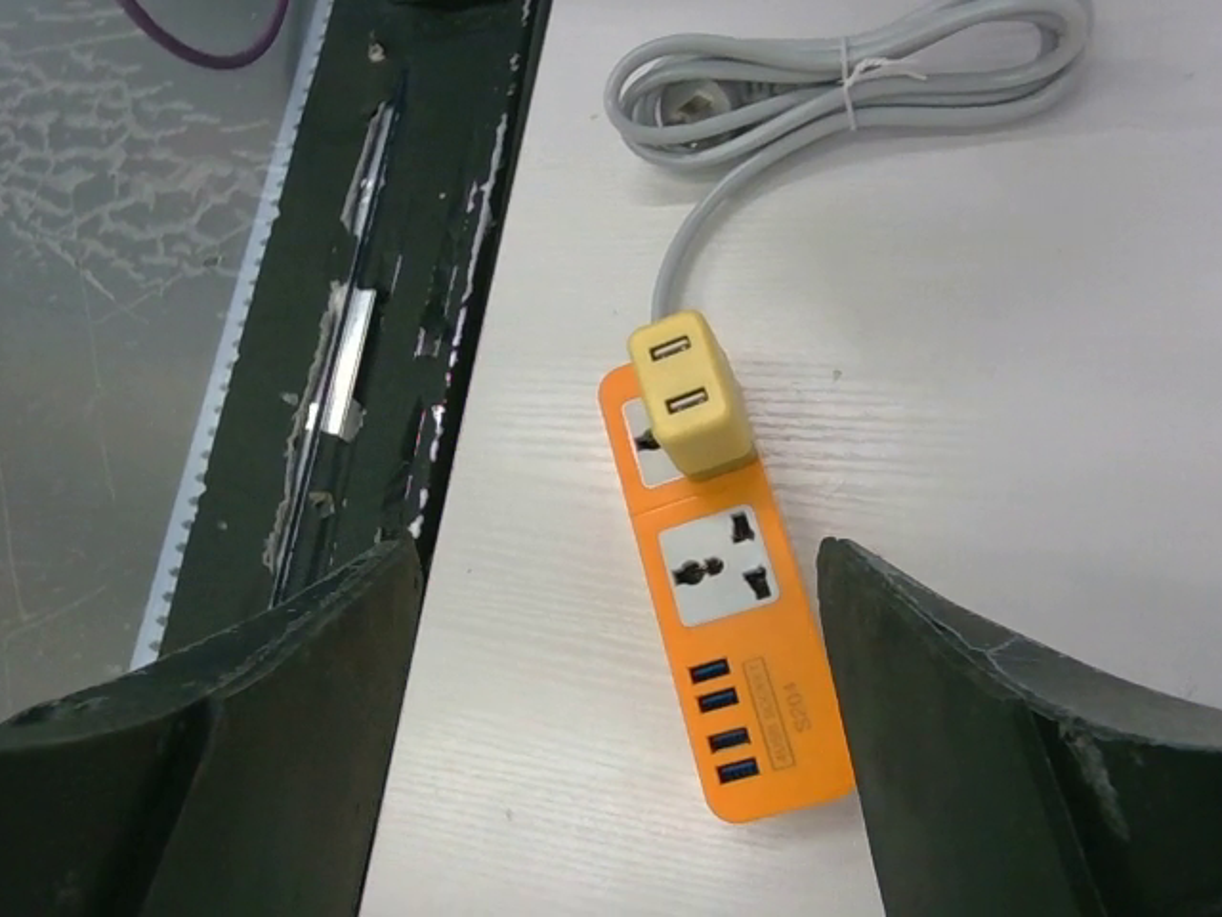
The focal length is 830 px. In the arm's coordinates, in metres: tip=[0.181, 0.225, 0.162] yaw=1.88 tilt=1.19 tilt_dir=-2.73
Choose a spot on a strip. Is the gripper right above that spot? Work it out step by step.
Strip: pixel (736, 633)
Spot straight below the gripper: (710, 620)
Offset right in the image ≈ 0.008 m
Offset up in the image ≈ -0.004 m
Image right, in the arm's axes = (cos(yaw), sin(yaw)) = (cos(1.88), sin(1.88)) = (-0.304, 0.953)
Image up, in the arm's axes = (-sin(yaw), cos(yaw)) = (-0.953, -0.304)
Move = offset right × image right + offset up × image up = 0.008 × (-0.304, 0.953) + (-0.004) × (-0.953, -0.304) = (0.001, 0.009) m
Target = tip + move = (0.181, 0.225) + (0.001, 0.009) = (0.182, 0.234) m
Length of the move = √(0.001² + 0.009²) = 0.009 m
Lined up (within 0.02 m)? 0.009 < 0.02, so yes
